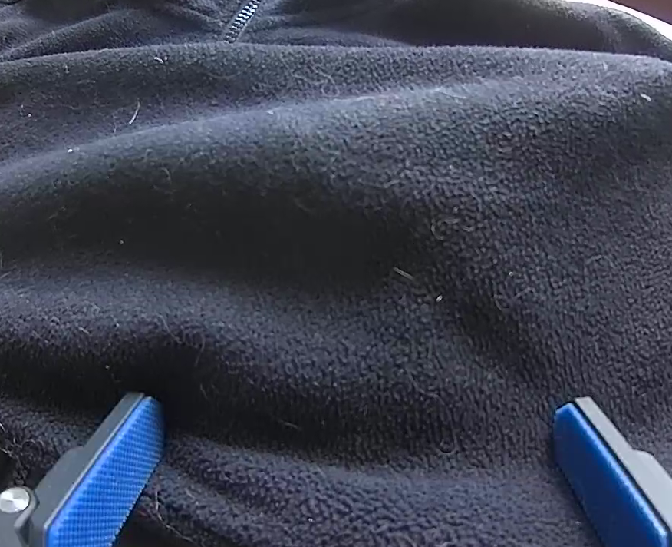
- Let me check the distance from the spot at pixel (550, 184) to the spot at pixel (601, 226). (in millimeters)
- It comes to 19 mm.
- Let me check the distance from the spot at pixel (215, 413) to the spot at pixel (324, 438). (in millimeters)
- It comes to 27 mm.
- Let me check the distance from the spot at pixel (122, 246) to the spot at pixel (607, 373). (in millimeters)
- It comes to 132 mm.
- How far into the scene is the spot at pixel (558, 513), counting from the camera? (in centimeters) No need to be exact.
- That's 8 cm.
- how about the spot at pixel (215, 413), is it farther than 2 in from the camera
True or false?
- true
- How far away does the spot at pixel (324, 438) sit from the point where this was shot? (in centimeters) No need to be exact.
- The camera is 10 cm from the spot at pixel (324, 438).
